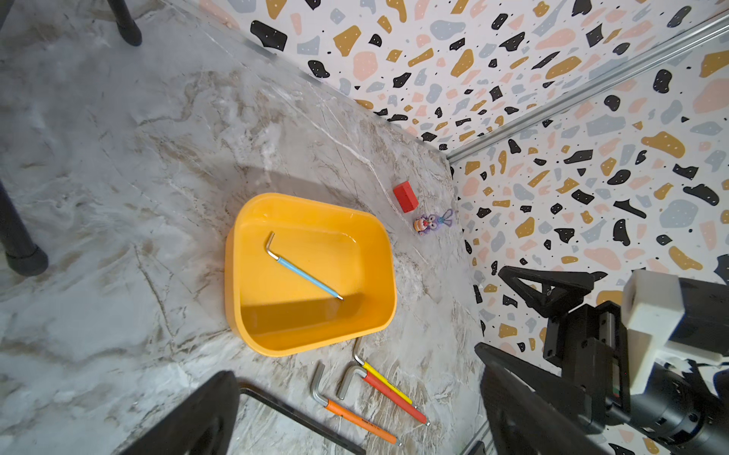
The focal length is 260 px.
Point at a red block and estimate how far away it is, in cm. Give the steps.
Location: (403, 190)
Endpoints: (400, 184), (412, 210)
Size in the image = sqrt((412 - 400)**2 + (210 - 184)**2) = 29 px
Physical size ~ 6.0 cm
Distance from the camera = focal length * physical size / size in the image = 260 * 6.0 / 29 = 53.8 cm
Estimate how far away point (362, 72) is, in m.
0.502
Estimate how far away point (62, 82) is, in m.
0.230
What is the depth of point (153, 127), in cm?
27.2
